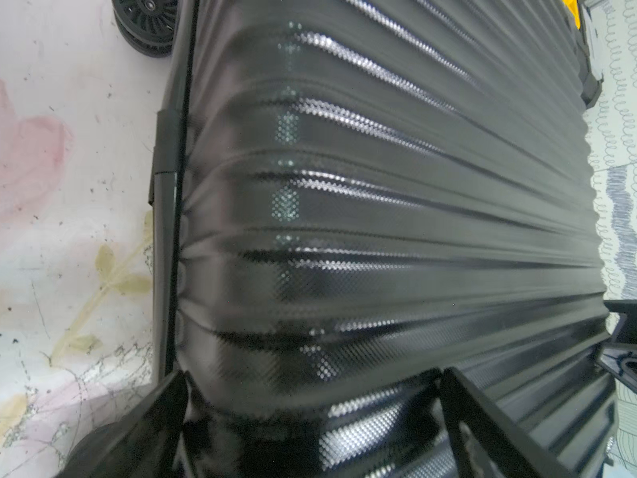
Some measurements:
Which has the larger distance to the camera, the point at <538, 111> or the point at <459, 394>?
The point at <538, 111>
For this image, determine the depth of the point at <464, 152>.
Approximately 0.114 m
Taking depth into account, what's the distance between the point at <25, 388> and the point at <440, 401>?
Approximately 0.265 m
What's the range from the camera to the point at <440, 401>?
Approximately 0.089 m
